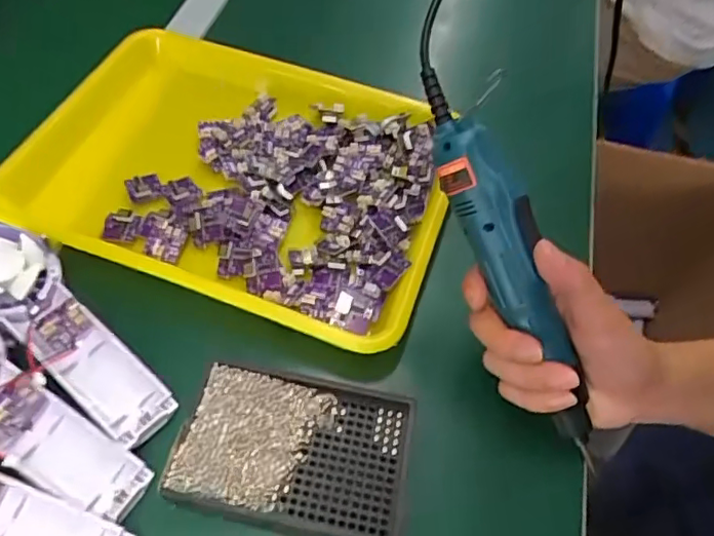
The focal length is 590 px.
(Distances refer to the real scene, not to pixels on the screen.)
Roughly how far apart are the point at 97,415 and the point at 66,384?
28mm

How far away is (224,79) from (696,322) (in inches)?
43.54

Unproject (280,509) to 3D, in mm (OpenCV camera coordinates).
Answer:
(-44, 139, 337)

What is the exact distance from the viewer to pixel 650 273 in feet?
3.737

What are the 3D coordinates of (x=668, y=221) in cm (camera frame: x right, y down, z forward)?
(55.3, -8.3, 108.7)

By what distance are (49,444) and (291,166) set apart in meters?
0.263

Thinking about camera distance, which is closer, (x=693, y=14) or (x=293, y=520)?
(x=293, y=520)

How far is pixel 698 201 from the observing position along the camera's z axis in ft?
3.555

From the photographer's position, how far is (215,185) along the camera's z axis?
1.588 feet

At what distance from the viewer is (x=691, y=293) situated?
1211mm

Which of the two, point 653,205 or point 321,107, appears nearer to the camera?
point 321,107

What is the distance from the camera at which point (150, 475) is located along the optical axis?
0.345m

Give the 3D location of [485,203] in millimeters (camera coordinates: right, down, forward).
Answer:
(73, -36, 340)

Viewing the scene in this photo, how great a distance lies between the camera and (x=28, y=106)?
3.527ft

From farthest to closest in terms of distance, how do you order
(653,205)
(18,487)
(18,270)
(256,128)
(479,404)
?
(653,205) > (256,128) > (479,404) > (18,270) > (18,487)

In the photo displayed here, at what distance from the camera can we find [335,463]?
1.167 ft

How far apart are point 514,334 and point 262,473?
16.9cm

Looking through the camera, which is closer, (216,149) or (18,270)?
(18,270)

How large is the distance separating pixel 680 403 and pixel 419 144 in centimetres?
27.2

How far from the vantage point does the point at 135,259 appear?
40.9 centimetres

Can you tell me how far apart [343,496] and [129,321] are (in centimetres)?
19.0

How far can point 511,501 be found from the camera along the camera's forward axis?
0.460 metres

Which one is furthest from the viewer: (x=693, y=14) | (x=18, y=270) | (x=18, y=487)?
(x=693, y=14)
